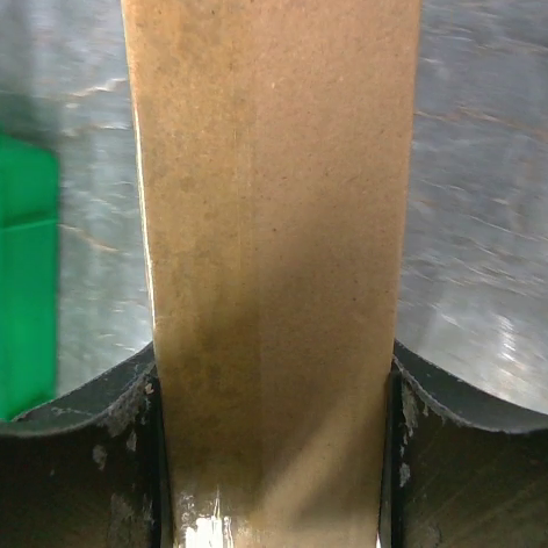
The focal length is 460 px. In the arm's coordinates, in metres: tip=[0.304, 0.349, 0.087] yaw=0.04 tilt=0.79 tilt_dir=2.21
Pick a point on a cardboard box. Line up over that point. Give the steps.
Cardboard box: pixel (274, 223)
Going straight down, the gripper lands at: (352, 273)
Error right in the image: about 0.029 m, after correcting for the viewing angle (in raw pixels, the point is left of the landing spot)
Error up in the image: about 0.043 m
Image right, in the arm's axes = (cos(yaw), sin(yaw)) = (cos(0.04), sin(0.04)) = (0.999, 0.040)
Image up, in the arm's axes = (-sin(yaw), cos(yaw)) = (-0.040, 0.999)
Move = error right * image right + error up * image up = 0.029 * (0.999, 0.040) + 0.043 * (-0.040, 0.999) = (0.027, 0.044) m
Goal = tip + move = (0.304, 0.349) + (0.027, 0.044) = (0.331, 0.393) m
Distance to move = sqrt(0.027^2 + 0.044^2) = 0.052 m
Lined up to begin with (within 0.02 m)? 0.052 >= 0.02, so no
